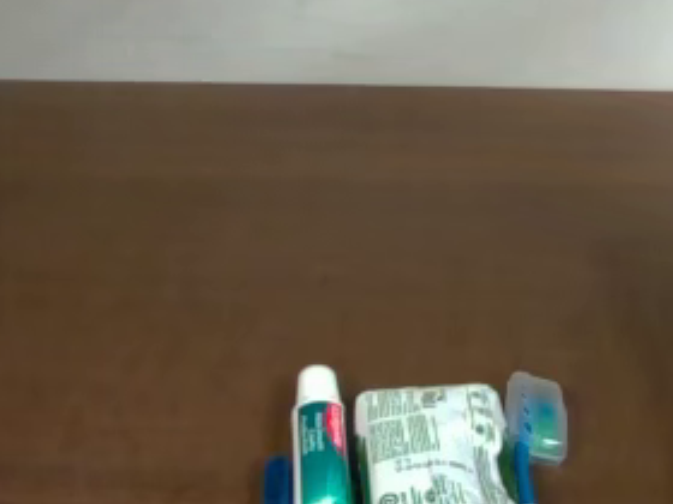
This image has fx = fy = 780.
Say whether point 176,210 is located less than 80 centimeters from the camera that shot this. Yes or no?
yes
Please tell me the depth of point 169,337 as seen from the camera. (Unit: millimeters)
377 millimeters
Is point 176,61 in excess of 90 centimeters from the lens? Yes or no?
no
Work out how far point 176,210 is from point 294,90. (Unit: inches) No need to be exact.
7 inches
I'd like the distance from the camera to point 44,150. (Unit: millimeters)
537 millimeters
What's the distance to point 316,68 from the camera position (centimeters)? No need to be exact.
62 centimeters
